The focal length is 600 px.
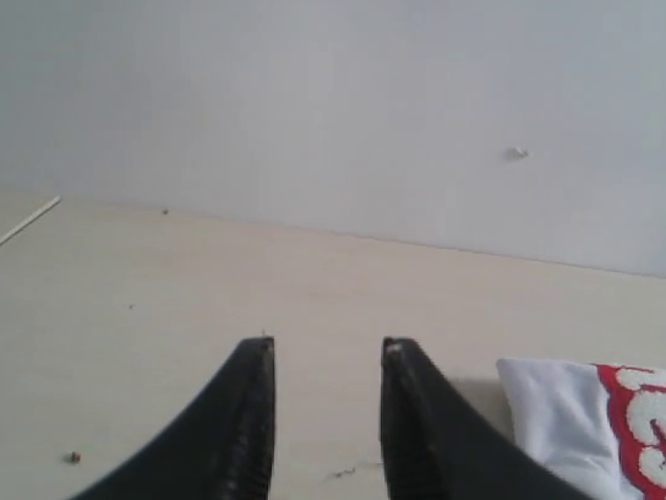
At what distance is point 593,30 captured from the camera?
577 millimetres

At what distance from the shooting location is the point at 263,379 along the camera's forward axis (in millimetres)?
99

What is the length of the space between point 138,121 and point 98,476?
1.319 feet

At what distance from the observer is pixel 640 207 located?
66.8 centimetres

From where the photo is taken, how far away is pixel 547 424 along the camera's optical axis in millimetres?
416

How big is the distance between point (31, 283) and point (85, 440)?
20.6 centimetres

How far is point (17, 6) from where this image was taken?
1.948ft

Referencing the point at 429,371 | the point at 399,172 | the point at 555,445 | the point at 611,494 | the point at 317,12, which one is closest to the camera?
the point at 429,371

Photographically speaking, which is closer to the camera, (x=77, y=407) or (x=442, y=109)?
(x=77, y=407)

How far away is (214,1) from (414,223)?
1.046 feet

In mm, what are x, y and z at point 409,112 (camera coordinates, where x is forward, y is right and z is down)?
(628, 80, -145)

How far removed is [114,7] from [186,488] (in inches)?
24.28

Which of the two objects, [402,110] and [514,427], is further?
[402,110]

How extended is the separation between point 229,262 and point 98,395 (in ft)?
0.708

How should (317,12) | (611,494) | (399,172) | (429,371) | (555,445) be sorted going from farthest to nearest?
1. (399,172)
2. (317,12)
3. (555,445)
4. (611,494)
5. (429,371)

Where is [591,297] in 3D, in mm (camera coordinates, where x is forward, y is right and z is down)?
(641, 270, 49)

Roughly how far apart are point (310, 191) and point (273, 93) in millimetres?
119

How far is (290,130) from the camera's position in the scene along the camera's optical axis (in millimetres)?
645

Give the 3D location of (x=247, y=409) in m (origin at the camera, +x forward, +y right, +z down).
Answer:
(0.089, -0.012, 0.023)

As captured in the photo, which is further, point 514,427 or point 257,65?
point 257,65

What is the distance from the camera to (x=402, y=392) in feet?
0.317

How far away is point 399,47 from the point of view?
1.948ft

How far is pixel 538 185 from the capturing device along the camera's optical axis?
26.07 inches
